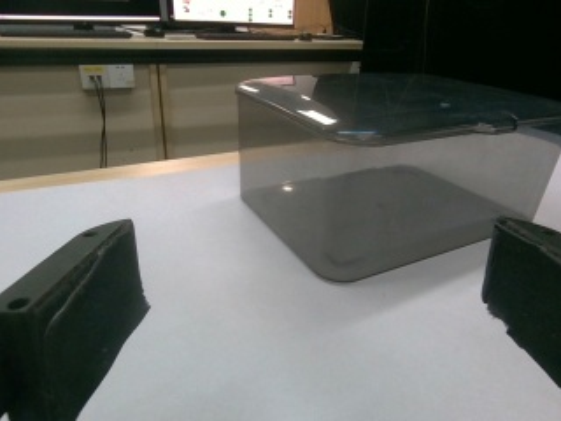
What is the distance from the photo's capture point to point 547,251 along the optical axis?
74 millimetres

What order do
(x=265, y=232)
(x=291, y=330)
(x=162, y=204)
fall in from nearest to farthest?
1. (x=291, y=330)
2. (x=265, y=232)
3. (x=162, y=204)

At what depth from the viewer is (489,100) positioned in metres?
0.289

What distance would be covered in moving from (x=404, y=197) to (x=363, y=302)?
70 mm

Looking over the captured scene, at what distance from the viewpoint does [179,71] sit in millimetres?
1426

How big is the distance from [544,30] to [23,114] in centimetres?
167.1

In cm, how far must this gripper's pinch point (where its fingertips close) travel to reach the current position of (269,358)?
10.7

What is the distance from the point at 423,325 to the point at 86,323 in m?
0.197

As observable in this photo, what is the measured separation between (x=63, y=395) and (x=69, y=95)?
1.428 metres

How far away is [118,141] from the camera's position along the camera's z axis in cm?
140.2

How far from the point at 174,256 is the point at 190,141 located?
1368mm

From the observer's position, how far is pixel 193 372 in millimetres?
185

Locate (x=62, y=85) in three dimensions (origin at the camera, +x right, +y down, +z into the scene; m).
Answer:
(-0.717, -0.412, 1.230)

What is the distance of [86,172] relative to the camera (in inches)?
18.02

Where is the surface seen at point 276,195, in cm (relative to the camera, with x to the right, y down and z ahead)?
(-0.4, -1.1, 28.8)

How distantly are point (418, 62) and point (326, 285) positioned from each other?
141.7 centimetres

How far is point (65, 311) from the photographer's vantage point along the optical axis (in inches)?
2.51

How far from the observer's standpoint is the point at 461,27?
4.588 feet

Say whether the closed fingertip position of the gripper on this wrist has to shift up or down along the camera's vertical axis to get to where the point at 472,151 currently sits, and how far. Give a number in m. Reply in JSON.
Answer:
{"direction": "up", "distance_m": 0.046}

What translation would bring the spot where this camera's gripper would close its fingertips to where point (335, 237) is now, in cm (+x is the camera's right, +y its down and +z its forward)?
(2.6, 0.9, 12.3)

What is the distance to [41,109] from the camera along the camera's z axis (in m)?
1.232

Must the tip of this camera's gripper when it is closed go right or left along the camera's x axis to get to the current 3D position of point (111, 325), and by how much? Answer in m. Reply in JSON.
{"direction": "left", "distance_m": 0.043}

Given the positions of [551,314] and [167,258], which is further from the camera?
[167,258]

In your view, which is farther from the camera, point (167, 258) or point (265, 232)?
point (265, 232)

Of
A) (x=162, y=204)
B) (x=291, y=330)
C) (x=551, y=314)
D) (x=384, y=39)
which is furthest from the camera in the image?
(x=384, y=39)

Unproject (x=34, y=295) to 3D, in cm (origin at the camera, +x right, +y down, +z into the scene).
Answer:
(-4.0, 1.4, 6.1)

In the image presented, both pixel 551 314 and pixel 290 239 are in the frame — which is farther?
pixel 290 239
